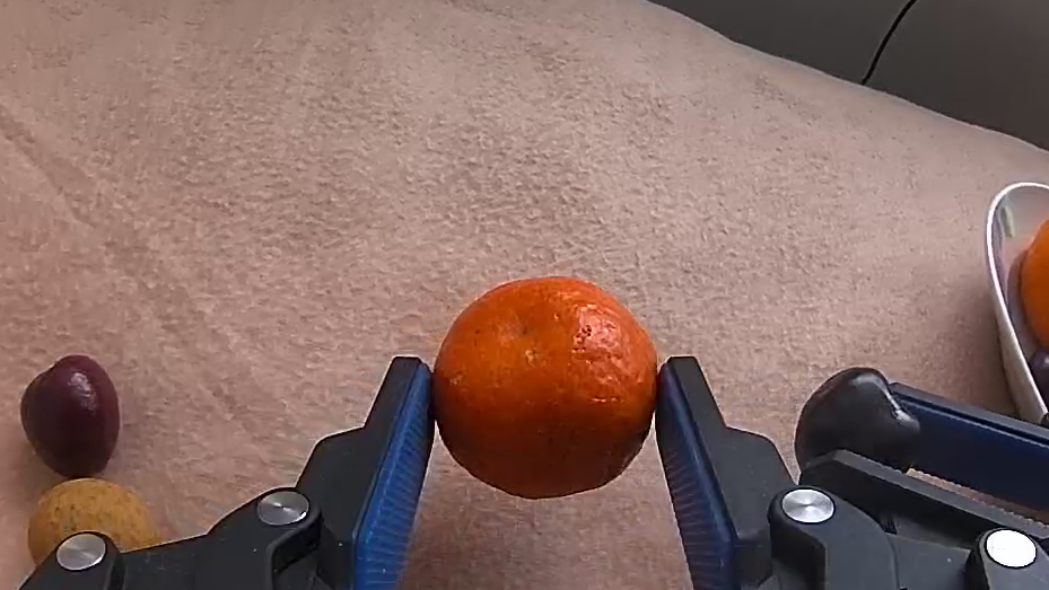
**I'm about to grab the tangerine. How wide is it?**
About 38 mm

**If I'm looking through this camera, how far away is the towel?**
About 205 mm

**Depth of the tangerine from the viewer?**
About 106 mm

